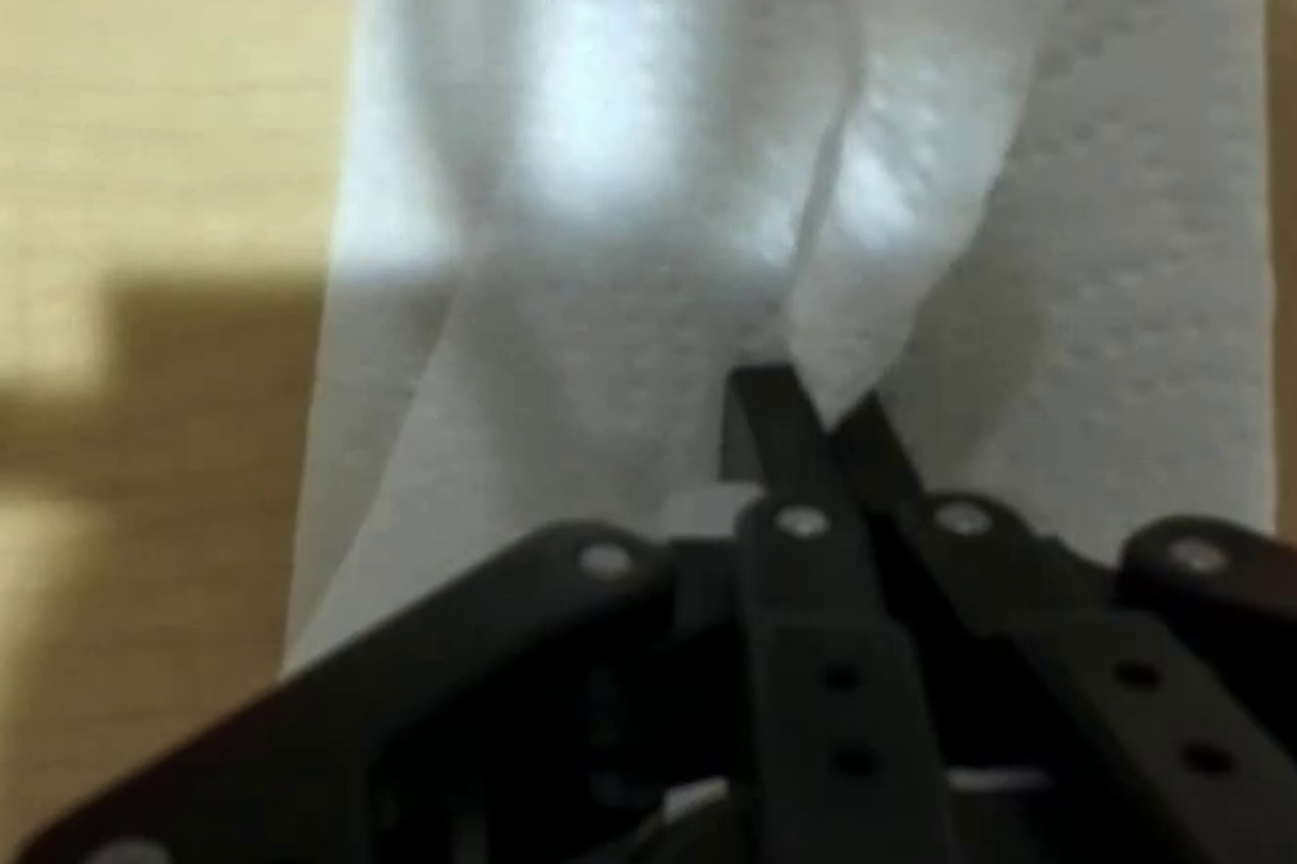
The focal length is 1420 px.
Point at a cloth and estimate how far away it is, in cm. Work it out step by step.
Position in the image: (742, 117)
Endpoints: (342, 154), (1264, 127)
Apparent size = √((1264 - 342)² + (154 - 127)²) = 922 px
Real size ≈ 10.7 cm
Depth = focal length · real size / apparent size = 1420 · 10.7 / 922 = 16.5 cm
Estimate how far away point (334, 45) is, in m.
0.17
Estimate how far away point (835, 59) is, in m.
0.17
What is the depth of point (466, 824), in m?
0.11
